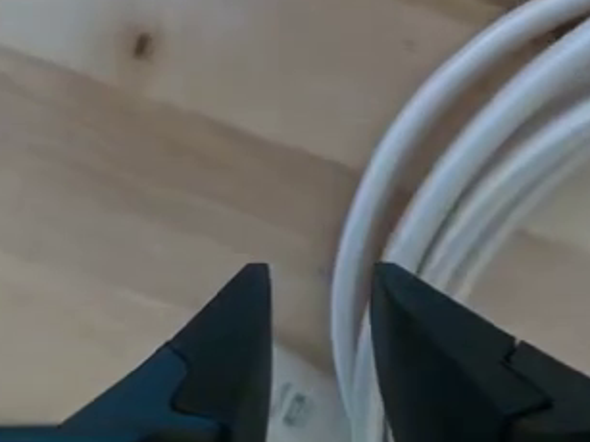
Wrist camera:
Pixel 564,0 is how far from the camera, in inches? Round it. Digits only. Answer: 4
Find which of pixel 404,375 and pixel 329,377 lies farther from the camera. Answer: pixel 329,377
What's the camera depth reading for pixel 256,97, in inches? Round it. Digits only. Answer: 5
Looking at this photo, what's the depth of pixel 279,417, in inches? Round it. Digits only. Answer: 6
